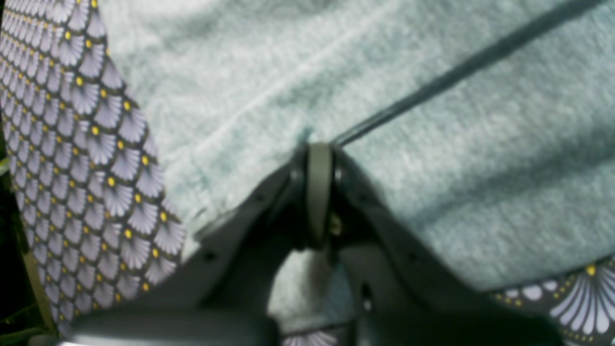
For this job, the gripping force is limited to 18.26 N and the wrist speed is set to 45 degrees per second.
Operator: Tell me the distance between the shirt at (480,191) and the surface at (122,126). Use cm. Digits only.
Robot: 20.4
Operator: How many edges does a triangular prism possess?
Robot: Nine edges
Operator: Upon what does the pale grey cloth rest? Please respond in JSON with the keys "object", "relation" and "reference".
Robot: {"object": "pale grey cloth", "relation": "on", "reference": "purple fan-patterned fabric"}
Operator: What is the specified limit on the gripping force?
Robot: 18.26 N
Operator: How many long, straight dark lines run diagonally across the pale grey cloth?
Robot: One dark line
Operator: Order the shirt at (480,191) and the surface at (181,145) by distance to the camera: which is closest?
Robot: shirt at (480,191)
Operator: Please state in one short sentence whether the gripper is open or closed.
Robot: The gripper appears to be closed.
